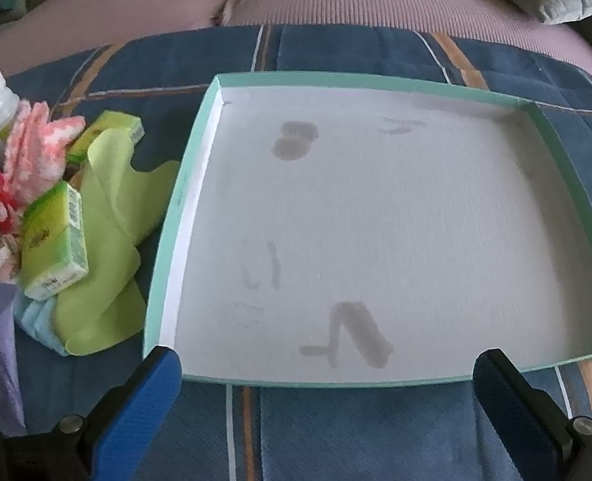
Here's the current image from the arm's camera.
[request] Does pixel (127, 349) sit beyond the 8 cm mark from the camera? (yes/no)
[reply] Yes
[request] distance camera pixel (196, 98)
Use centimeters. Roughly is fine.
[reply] 30
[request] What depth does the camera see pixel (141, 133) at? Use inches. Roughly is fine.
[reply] 11
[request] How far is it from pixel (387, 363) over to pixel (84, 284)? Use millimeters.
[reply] 186
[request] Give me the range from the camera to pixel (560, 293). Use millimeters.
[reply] 192
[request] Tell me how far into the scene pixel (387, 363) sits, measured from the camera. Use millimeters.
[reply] 181
